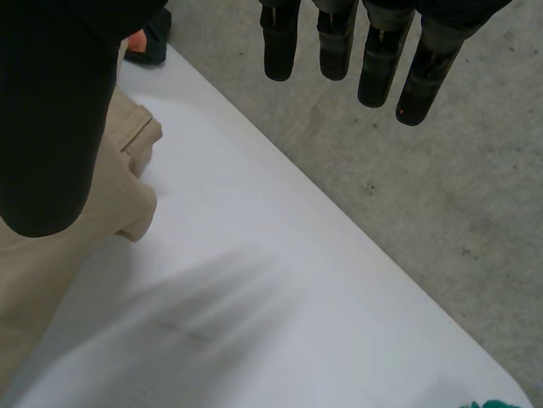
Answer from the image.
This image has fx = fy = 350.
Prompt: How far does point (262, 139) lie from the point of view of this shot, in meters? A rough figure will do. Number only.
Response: 0.74

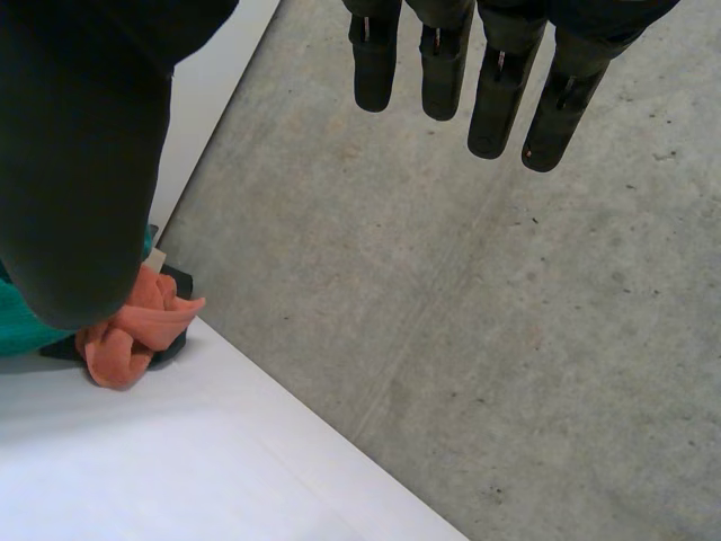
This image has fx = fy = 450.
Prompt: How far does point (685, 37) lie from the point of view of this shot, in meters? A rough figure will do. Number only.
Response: 0.58

